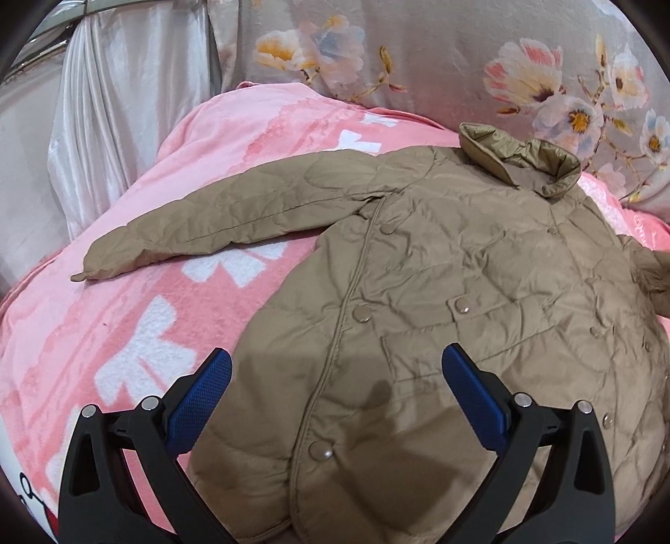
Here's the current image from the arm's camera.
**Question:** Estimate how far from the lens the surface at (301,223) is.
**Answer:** Maybe 25.3 cm.

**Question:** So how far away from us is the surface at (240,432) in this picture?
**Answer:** The depth is 12.1 cm.

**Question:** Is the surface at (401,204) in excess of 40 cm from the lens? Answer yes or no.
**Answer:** No

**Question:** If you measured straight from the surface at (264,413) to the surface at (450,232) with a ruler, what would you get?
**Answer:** They're about 21.7 cm apart.

